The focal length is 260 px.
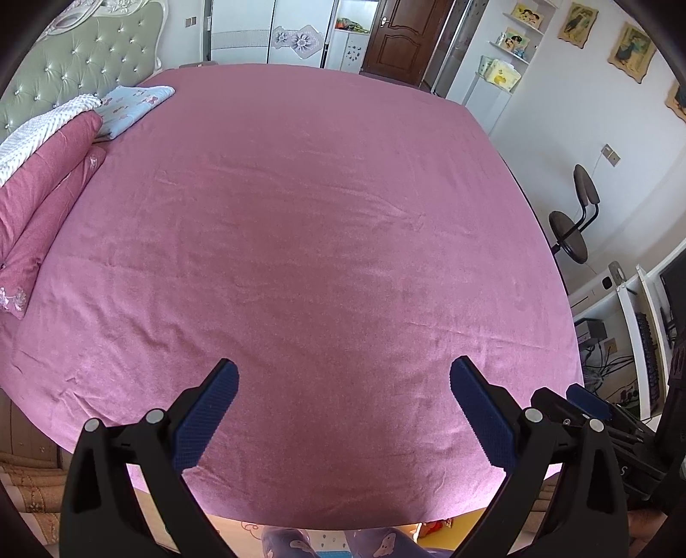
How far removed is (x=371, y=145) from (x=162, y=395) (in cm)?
86.5

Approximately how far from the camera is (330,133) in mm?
762

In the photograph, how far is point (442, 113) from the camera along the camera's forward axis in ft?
3.633

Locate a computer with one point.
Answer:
(643,326)

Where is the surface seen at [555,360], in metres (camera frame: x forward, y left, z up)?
(0.502, -0.550, -0.190)

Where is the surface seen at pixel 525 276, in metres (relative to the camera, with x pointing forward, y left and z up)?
(0.619, -0.512, 0.031)

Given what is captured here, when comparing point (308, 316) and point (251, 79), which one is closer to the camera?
point (308, 316)

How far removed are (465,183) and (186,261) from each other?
0.850 metres

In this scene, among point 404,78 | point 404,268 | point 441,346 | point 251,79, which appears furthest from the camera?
point 404,78

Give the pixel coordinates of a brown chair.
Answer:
[573,227]

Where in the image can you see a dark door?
[403,34]

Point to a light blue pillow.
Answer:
(132,102)

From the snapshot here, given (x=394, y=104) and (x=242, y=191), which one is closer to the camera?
(x=242, y=191)

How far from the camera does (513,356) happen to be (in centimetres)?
48.6

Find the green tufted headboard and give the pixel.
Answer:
(81, 64)

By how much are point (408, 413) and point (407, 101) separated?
1383mm

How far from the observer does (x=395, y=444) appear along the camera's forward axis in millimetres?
371

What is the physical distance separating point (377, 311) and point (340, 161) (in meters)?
0.458

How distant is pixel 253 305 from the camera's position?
0.450m

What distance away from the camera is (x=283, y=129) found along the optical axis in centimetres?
73.6

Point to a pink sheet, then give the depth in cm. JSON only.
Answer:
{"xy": [325, 240], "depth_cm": 54.7}

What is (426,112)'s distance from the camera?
1.055 meters

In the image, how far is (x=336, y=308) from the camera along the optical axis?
0.476m
